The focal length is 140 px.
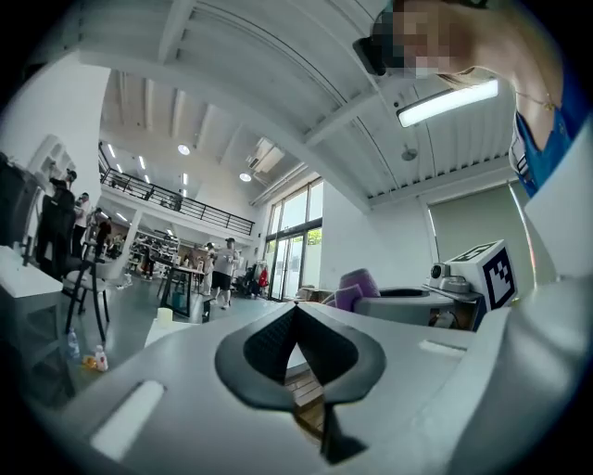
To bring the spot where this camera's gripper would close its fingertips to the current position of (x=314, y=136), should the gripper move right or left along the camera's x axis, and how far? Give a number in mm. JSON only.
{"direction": "right", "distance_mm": 214}

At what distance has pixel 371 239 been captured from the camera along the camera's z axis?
270.4 cm

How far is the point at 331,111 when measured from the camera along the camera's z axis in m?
1.29

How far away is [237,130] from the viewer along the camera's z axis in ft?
15.04

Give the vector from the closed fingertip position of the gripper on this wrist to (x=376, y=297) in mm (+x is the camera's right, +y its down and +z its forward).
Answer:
(83, 17, 27)

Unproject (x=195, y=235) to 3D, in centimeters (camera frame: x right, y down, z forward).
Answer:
(-489.8, 4.5, 603.0)

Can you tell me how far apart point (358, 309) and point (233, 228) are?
7.30 metres

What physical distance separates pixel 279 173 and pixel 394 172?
494.8cm

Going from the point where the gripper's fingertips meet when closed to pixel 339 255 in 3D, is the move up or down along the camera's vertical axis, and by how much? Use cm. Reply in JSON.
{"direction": "down", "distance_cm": 44.8}

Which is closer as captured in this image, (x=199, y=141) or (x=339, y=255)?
(x=339, y=255)

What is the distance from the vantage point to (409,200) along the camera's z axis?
2.25m

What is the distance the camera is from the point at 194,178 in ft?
19.81

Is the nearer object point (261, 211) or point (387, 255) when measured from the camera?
point (387, 255)

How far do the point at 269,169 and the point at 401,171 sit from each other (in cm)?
507.6

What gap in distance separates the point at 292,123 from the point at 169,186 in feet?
28.04

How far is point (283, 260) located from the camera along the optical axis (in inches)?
204.06

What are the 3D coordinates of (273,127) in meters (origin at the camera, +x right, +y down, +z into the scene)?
(-0.247, -1.192, 1.334)

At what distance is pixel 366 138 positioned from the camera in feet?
5.07

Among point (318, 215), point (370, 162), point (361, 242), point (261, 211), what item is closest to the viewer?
point (370, 162)

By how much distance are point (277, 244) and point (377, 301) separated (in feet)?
18.44

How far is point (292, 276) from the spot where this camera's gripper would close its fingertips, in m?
4.74

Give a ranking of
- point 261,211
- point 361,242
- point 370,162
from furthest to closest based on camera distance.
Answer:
1. point 261,211
2. point 361,242
3. point 370,162

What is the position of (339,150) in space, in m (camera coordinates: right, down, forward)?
(0.635, -1.217, 1.818)

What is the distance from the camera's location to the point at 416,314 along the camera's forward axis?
9.2cm

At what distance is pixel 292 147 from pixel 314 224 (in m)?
3.01

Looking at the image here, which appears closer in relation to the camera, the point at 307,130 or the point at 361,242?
the point at 307,130

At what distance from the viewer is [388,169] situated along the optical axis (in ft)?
6.37
